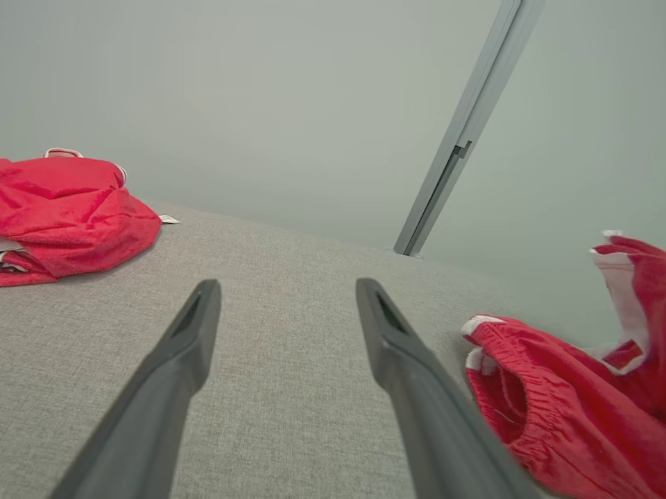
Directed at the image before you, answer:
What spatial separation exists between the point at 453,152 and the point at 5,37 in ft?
2.80

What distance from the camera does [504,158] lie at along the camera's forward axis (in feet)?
2.37

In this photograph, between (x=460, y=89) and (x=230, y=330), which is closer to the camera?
(x=230, y=330)

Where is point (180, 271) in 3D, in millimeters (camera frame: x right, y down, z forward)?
(-136, 20, 293)

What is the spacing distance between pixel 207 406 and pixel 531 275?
86.8 cm

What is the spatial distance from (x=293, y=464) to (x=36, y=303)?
208mm

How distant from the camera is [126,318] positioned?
8.98 inches

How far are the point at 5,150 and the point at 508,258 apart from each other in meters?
1.12

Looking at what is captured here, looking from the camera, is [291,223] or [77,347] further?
[291,223]

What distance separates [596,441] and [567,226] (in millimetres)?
719

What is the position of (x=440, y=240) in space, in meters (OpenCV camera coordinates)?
(0.243, -0.018, 0.808)

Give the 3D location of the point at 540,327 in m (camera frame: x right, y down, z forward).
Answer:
(0.228, 0.087, 0.394)

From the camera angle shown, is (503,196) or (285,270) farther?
(503,196)

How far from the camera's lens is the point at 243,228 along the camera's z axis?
420mm

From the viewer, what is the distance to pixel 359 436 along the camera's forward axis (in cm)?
20.7

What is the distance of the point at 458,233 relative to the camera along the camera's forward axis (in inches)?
31.51

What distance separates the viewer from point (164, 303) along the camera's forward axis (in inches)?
9.90

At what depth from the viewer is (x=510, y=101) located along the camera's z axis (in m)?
0.67

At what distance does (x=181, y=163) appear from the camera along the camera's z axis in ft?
2.18

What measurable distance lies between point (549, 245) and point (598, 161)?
0.645 ft

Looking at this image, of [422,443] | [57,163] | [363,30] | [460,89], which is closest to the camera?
[422,443]

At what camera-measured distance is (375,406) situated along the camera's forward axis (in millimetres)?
229

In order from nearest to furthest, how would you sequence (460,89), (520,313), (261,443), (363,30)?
(261,443), (520,313), (363,30), (460,89)
